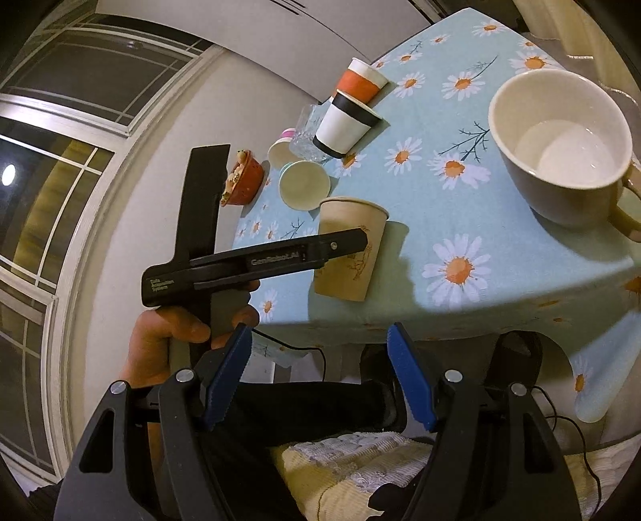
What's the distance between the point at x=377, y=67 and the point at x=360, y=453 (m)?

It's about 0.724 m.

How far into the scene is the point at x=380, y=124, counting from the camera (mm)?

I'd estimate 303 mm.

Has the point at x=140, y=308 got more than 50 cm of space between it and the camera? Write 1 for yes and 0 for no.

1

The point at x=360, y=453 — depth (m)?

0.333 m from the camera.

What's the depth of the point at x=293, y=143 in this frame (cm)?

Somewhere near 38.2 cm.

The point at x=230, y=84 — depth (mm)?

I'd say 1090 mm.

